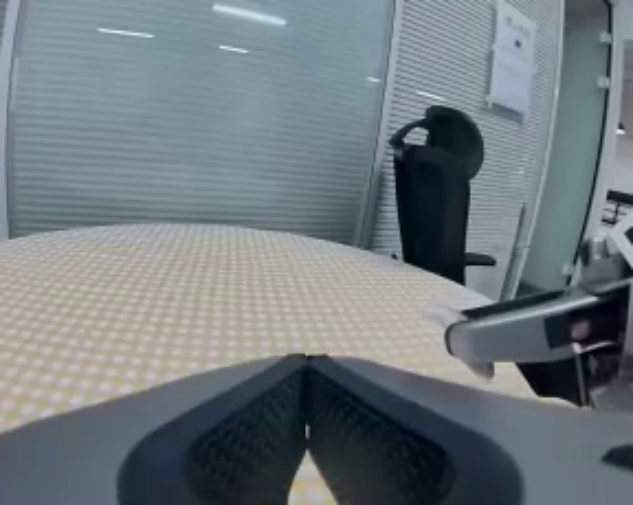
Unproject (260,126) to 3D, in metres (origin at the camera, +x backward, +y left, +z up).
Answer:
(-0.865, 0.155, 0.349)

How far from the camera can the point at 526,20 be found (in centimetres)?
115.4

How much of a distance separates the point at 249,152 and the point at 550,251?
2410mm

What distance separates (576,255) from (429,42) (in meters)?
2.08

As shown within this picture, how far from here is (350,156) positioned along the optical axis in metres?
1.02

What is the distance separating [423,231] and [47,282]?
78.8cm

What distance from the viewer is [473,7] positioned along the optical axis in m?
1.02

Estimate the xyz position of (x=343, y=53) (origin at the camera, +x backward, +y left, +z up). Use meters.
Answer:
(-0.887, -0.090, 0.595)

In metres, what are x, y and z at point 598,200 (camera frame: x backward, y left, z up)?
(-1.998, -2.039, 0.298)

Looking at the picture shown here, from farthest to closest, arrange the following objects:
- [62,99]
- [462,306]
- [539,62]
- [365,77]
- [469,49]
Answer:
[539,62]
[469,49]
[365,77]
[62,99]
[462,306]

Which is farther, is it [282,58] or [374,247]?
[374,247]

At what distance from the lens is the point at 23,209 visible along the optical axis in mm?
668

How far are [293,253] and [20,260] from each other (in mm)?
511

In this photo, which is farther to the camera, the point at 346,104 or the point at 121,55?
the point at 346,104

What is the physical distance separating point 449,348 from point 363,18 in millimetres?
1022

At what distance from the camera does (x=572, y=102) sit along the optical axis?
1927 millimetres

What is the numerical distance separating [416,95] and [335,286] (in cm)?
82.0

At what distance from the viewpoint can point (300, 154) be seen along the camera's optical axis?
946 mm

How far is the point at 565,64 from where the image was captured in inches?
73.93

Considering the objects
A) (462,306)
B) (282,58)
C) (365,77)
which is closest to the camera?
(462,306)

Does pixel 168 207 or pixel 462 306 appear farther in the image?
pixel 168 207

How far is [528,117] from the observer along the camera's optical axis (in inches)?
53.32

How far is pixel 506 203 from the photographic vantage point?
145.5 centimetres
